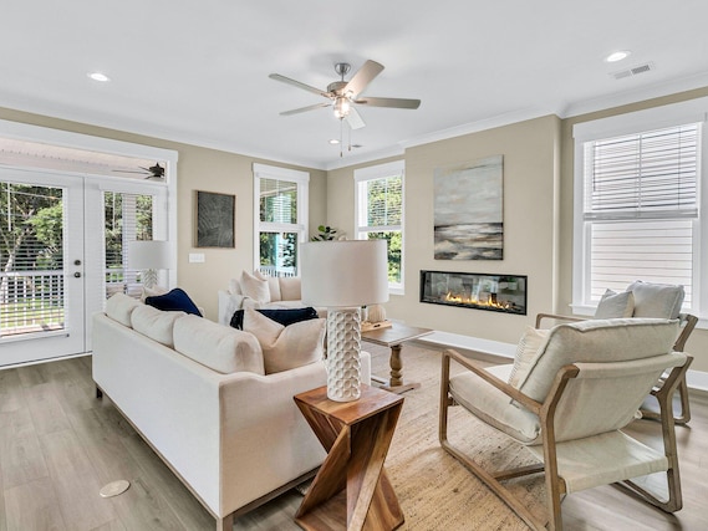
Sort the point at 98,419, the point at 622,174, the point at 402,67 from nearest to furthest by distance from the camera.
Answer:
the point at 98,419 → the point at 402,67 → the point at 622,174

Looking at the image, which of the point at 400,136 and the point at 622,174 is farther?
the point at 400,136

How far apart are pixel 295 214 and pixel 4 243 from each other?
3726 millimetres

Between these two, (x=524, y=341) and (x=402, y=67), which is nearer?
(x=524, y=341)

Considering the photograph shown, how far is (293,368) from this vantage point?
1866 millimetres

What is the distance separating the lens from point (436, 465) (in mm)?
2193

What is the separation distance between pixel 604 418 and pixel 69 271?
4.82 metres

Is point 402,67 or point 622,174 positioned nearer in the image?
point 402,67

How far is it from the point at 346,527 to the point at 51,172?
442 centimetres

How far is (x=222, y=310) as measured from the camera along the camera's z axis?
4876mm

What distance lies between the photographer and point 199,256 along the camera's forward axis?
5.08m

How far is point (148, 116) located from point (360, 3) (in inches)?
117

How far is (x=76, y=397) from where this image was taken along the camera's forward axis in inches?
119

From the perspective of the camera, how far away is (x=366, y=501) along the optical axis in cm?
149

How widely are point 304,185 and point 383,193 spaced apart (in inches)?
55.0

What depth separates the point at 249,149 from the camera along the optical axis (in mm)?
5514

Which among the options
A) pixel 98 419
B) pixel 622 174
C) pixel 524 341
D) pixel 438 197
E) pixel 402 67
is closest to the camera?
pixel 524 341

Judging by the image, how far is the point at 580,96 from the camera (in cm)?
382

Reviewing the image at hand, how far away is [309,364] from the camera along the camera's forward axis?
1934 millimetres

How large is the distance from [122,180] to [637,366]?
195 inches

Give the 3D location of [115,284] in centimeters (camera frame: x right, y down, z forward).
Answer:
(-281, 22, 436)

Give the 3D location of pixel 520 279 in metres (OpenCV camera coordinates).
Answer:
(1.83, 0.15, 4.30)

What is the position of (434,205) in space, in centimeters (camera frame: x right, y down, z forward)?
(104, -77, 499)
